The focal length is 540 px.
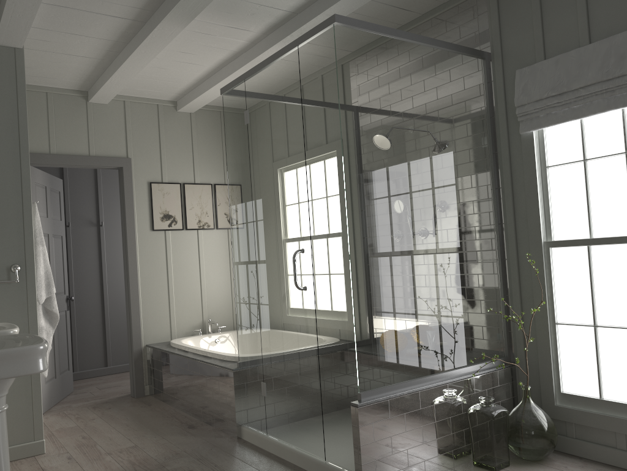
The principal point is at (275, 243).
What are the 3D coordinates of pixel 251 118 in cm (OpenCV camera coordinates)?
(-15, -78, 338)

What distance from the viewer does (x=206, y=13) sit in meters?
3.49

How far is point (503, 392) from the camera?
3169 mm

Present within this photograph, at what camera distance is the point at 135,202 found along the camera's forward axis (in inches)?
198

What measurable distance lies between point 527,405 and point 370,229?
1.31 metres

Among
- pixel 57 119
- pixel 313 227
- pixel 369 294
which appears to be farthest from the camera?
pixel 57 119

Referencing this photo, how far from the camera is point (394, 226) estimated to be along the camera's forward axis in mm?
2827

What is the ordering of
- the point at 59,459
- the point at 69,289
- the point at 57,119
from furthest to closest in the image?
the point at 69,289
the point at 57,119
the point at 59,459

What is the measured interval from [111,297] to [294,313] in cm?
368

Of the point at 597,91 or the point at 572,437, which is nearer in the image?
the point at 597,91

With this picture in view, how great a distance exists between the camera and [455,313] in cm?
305

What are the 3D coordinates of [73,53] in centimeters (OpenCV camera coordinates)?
(-149, -141, 399)

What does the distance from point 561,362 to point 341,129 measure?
70.9 inches

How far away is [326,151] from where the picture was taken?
9.10ft

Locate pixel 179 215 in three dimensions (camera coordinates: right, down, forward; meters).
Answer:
(-0.93, -0.28, 5.26)

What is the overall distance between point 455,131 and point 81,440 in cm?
320

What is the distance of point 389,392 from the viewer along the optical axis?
2.72m

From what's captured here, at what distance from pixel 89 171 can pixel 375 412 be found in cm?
464

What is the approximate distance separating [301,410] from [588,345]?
1.58 meters

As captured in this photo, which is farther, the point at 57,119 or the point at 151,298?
the point at 151,298

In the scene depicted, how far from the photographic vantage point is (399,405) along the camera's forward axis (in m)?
2.71

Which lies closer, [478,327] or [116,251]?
[478,327]

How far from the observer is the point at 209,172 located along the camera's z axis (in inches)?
215
